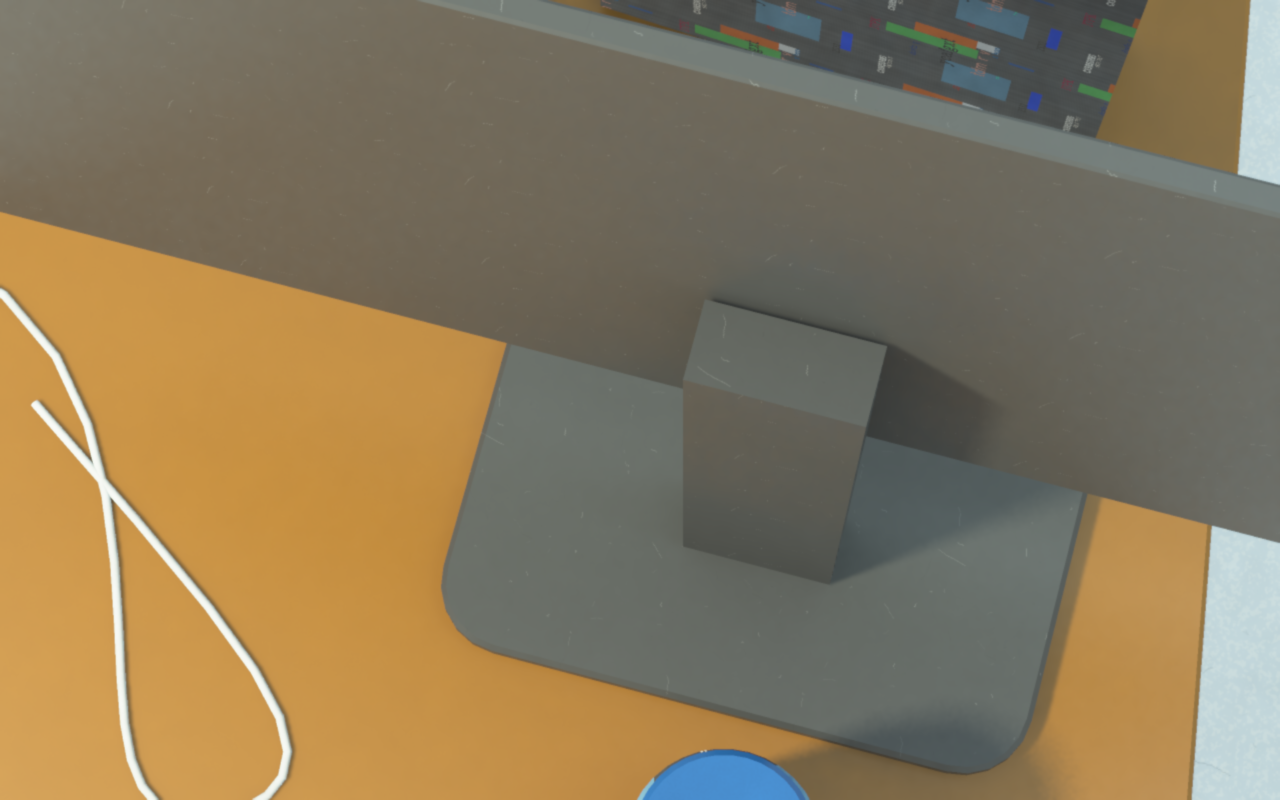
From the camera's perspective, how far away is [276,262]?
3.870 feet

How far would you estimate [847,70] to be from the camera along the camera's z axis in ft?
4.458

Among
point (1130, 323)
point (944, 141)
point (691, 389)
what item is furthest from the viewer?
point (691, 389)

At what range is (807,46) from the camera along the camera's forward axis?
1348mm

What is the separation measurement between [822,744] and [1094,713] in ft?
0.325

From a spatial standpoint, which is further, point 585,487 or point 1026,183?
point 585,487

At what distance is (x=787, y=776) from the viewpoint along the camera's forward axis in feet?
3.965

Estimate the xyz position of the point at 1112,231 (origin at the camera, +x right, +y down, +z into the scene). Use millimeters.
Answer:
(117, -42, 902)

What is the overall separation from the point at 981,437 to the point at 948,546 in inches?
7.02

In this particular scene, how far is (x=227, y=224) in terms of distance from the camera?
114.6 cm

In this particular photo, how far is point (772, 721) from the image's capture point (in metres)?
1.315

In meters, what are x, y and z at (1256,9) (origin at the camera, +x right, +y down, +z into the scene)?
(0.393, -0.249, 2.331)

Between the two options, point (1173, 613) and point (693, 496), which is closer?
point (693, 496)

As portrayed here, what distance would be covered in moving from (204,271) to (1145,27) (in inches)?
14.40

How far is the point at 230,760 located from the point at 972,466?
11.42 inches

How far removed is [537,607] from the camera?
1.324 meters

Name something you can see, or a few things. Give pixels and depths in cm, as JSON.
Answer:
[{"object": "monitor", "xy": [784, 293], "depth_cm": 104.6}]

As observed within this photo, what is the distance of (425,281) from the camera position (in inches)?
45.27
